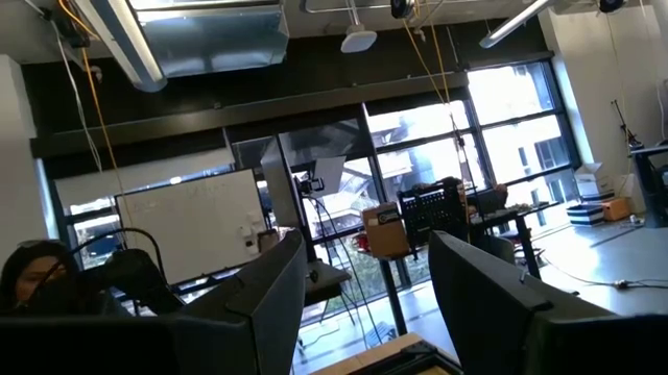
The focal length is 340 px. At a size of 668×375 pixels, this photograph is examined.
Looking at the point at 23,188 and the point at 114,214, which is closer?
the point at 23,188

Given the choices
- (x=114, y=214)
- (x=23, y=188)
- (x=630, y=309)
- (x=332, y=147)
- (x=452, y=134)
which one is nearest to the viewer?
(x=630, y=309)

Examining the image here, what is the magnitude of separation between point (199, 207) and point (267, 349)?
10.395 feet

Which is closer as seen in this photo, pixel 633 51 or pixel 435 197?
pixel 435 197

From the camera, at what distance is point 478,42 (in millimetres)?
4542

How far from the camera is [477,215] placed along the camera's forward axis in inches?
105.99

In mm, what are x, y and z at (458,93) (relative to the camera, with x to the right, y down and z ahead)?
(1552, -1238, 4434)

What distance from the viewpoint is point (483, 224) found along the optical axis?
8.555 ft

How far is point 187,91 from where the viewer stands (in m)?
3.34

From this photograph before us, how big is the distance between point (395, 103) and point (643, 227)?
10.470ft

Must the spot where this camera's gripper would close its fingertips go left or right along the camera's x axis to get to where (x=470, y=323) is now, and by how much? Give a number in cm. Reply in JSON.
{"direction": "right", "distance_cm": 2.0}

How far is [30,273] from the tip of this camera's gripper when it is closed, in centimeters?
137.8

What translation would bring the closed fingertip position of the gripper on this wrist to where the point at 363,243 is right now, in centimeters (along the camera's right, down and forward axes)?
(17.3, 42.5, 257.5)

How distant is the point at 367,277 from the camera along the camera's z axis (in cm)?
358.2

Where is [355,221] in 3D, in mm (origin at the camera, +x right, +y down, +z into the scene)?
(160, 367, 3651)

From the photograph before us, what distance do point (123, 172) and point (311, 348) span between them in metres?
2.35

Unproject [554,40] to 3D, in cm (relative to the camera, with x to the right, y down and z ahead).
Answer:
(305.3, -210.3, 477.7)

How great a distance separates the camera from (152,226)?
2.85 meters

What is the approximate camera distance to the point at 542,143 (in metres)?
4.80

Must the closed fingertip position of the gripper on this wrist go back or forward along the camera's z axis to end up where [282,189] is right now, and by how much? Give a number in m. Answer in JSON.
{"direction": "forward", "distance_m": 1.101}

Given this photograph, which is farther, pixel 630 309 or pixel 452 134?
pixel 452 134

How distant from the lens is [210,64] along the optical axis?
121.86 inches

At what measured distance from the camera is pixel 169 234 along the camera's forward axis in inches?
113.15

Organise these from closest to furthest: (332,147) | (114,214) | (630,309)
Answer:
(630,309) → (114,214) → (332,147)

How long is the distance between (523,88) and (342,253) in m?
3.60

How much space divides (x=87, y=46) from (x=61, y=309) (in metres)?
3.23

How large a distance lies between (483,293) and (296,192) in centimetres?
103.6
